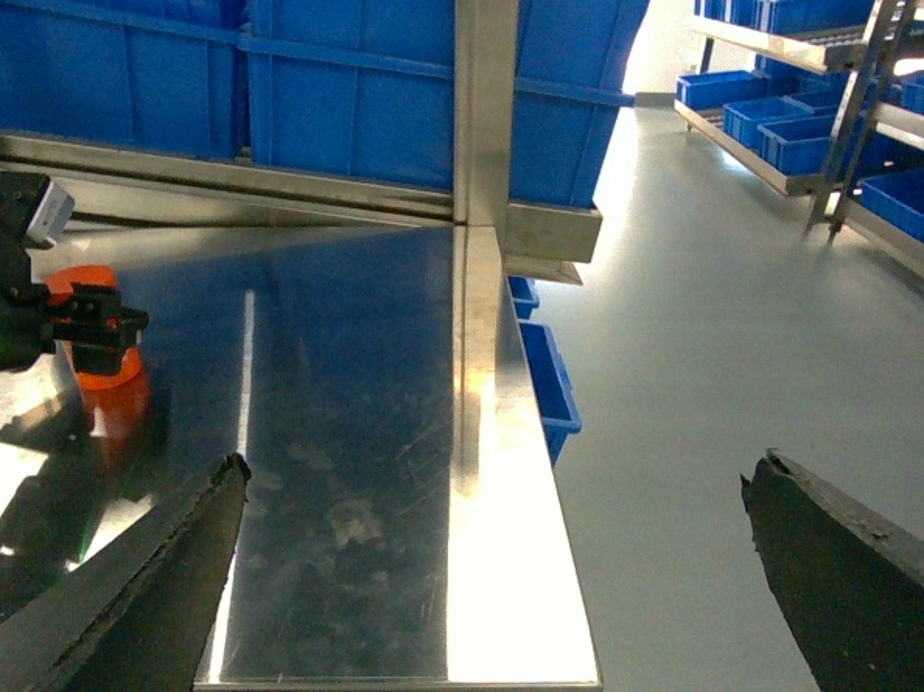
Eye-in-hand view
Looking down the gripper's axis, how far ahead of the tips is the capacitor seen at column 114, row 380? Give it in inches. Format: JSON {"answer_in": 12.0}
The capacitor seen at column 114, row 380: left or right of the hand? Format: JSON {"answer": "left"}
